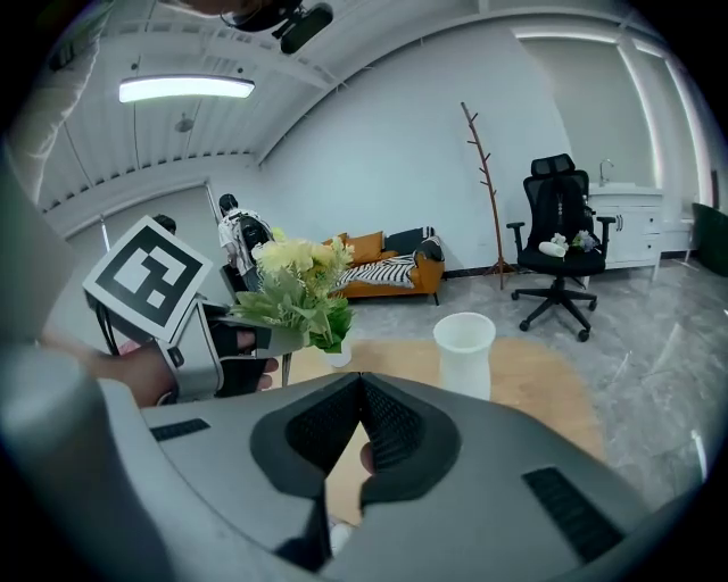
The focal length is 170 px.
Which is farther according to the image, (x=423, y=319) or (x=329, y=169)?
(x=329, y=169)

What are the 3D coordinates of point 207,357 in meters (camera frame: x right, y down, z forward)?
(-0.109, 0.046, 0.092)

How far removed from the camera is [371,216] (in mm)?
1992

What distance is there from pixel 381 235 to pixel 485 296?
1278 millimetres

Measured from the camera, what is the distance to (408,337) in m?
1.223

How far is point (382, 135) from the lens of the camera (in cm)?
148.0

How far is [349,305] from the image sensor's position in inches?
81.92

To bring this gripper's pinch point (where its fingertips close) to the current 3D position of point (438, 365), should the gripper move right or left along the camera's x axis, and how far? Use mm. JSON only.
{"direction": "right", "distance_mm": 203}

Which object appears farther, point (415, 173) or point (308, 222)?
point (308, 222)

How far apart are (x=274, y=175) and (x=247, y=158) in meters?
0.667

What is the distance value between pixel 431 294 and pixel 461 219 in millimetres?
813

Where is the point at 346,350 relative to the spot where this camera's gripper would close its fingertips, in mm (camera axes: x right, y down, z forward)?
(-50, 136, 424)

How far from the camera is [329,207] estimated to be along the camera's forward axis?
2.219 meters

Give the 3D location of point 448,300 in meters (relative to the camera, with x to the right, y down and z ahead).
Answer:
(0.757, 0.086, 1.462)

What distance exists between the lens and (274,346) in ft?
0.538

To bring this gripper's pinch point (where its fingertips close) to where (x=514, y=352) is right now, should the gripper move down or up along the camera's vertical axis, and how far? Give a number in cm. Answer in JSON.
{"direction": "down", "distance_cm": 10.4}

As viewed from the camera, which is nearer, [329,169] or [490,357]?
[490,357]

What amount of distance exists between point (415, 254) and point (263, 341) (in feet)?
4.264

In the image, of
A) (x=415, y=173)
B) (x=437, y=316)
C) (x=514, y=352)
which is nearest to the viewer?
(x=514, y=352)

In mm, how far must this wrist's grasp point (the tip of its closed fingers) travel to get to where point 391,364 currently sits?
415

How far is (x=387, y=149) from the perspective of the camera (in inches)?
60.46

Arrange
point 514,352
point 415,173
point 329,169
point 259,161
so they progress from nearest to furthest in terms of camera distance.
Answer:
point 514,352 < point 415,173 < point 329,169 < point 259,161

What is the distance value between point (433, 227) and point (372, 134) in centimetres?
124.6

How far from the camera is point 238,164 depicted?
2158 mm

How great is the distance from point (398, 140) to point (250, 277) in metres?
2.013

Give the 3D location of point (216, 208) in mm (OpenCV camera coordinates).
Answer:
(-2283, -1279, 2048)

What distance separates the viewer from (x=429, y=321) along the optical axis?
130.2cm
